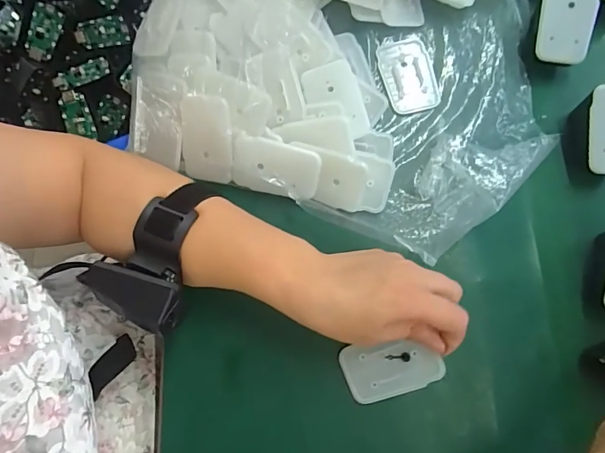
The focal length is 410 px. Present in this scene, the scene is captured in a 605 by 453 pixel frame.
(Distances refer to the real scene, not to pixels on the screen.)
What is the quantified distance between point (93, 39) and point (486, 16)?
0.433 metres

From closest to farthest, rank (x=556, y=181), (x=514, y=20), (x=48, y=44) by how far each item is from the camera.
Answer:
(x=556, y=181) → (x=514, y=20) → (x=48, y=44)

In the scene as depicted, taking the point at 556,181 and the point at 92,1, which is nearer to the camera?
the point at 556,181

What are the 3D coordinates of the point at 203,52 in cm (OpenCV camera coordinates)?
(-7.9, -13.8, 32.3)

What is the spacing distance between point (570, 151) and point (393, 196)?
0.153 metres

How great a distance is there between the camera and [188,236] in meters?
0.278

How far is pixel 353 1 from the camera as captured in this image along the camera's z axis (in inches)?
13.73

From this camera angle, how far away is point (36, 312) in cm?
22.0

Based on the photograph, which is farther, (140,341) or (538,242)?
(140,341)

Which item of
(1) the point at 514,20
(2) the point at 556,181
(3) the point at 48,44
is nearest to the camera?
(2) the point at 556,181

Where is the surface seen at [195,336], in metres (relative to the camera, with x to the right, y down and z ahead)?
(-0.084, 0.087, 0.321)

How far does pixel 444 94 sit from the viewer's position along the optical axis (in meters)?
0.352

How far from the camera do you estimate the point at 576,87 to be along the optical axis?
361mm

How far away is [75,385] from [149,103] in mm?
216

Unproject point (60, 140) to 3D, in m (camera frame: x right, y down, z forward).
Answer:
(-0.171, -0.061, 0.287)

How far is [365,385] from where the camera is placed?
0.989 ft

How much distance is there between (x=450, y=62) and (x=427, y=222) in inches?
5.88

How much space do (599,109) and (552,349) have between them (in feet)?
0.619

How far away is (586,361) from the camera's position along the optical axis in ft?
0.996

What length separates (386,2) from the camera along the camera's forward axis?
1.164 feet

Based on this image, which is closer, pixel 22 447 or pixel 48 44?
pixel 22 447

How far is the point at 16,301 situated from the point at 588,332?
388 mm

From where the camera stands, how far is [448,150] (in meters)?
0.334
